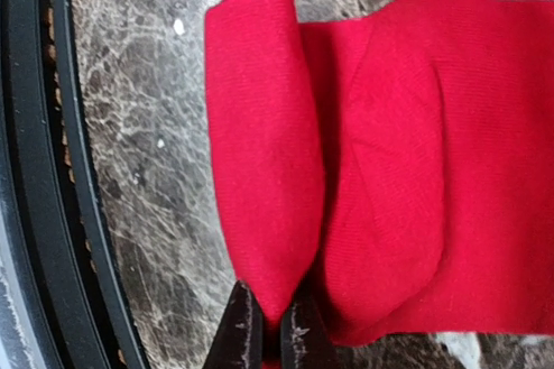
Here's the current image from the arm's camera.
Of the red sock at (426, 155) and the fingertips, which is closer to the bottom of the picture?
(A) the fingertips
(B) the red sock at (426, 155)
A
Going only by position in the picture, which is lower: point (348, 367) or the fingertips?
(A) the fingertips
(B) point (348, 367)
B
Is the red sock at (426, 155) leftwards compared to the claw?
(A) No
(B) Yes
A
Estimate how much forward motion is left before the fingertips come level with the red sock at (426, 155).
1.3 cm
